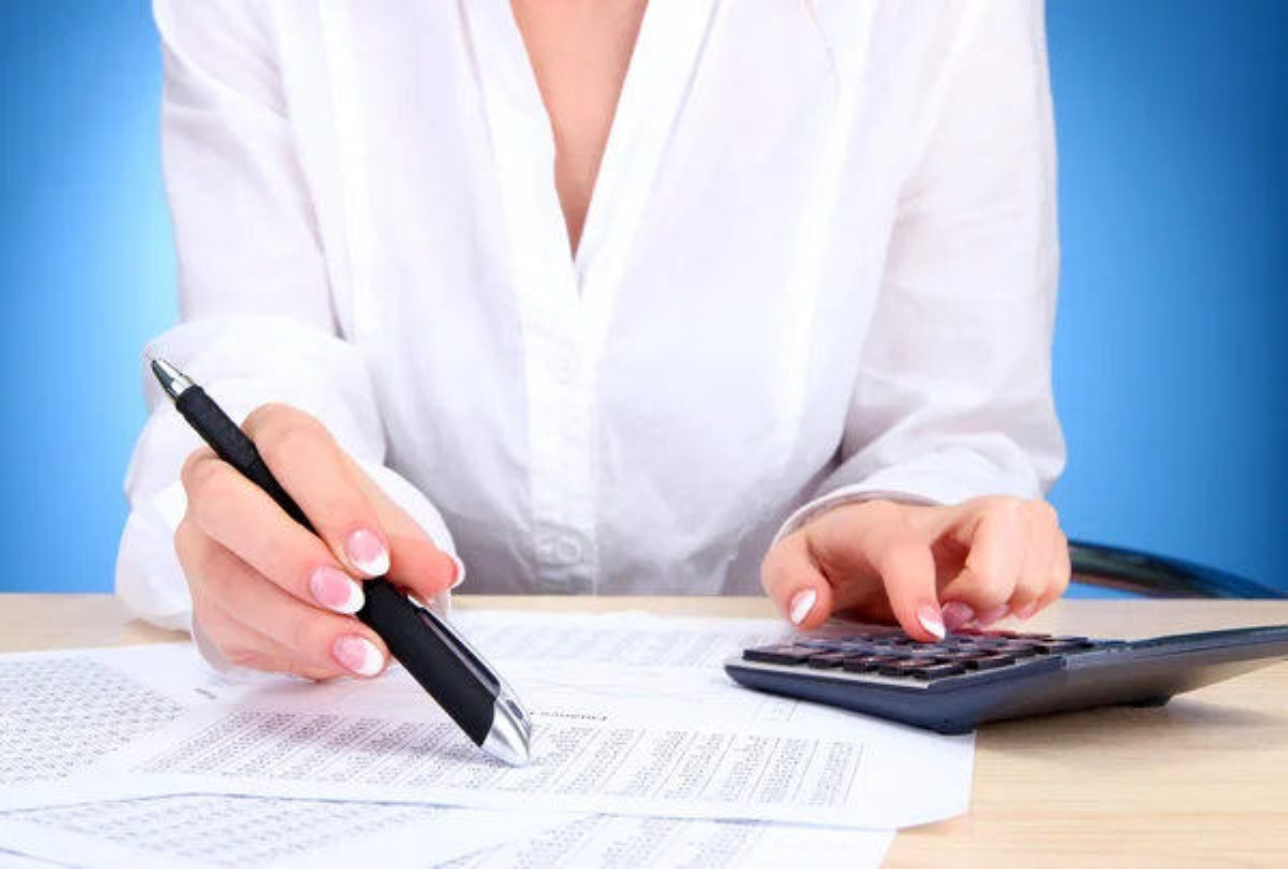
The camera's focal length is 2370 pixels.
**Question:** What's the z-distance of the black ballpoint pen from the camera?
**Answer:** ~0.608 metres

**Question:** Looking at the black ballpoint pen, how wide is it?
**Answer:** ~0.011 metres

**Question:** What is the real-world size of the black ballpoint pen at its longest?
**Answer:** ~0.138 metres

